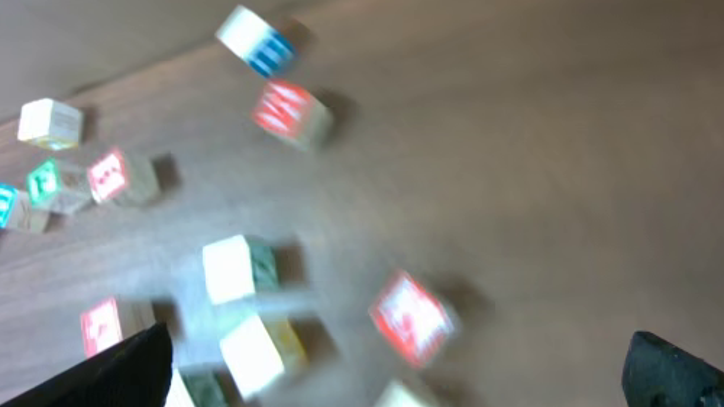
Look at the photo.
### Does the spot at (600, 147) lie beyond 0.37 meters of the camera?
No

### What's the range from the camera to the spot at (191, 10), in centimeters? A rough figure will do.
34 centimeters

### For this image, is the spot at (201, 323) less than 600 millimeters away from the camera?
Yes

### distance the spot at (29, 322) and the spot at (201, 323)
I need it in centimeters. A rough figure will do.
16 centimeters

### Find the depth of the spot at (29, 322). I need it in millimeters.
379 millimeters

